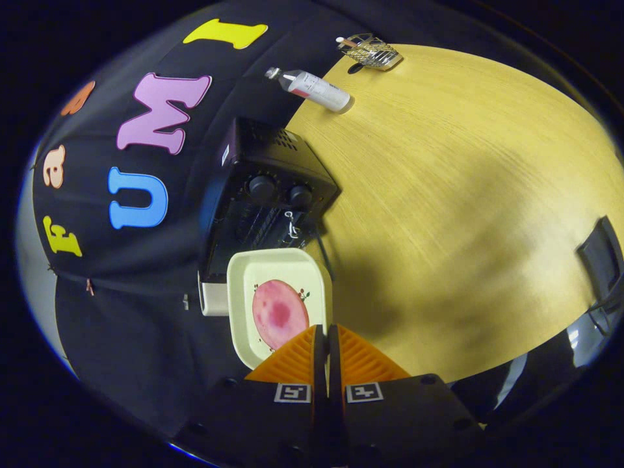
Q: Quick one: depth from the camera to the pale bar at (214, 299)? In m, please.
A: 0.62
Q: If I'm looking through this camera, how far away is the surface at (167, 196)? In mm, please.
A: 717
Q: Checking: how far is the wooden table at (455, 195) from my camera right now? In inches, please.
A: 8
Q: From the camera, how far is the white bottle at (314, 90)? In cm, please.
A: 32
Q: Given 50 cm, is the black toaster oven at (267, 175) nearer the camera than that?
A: Yes.
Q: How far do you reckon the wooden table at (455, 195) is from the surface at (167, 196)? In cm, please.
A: 93
